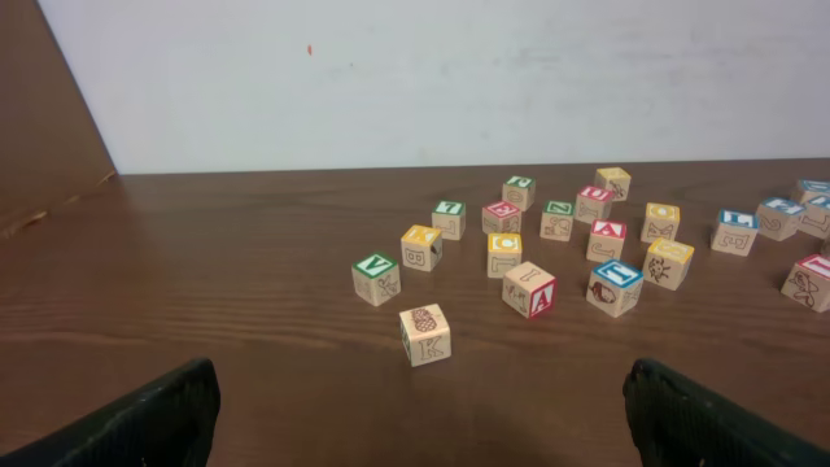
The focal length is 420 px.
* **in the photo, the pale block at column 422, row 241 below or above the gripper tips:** above
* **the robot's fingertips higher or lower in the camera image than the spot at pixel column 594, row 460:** higher
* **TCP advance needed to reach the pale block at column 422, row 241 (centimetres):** 27.7
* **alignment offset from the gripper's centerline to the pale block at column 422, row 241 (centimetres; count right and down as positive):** (0.4, 10.6)
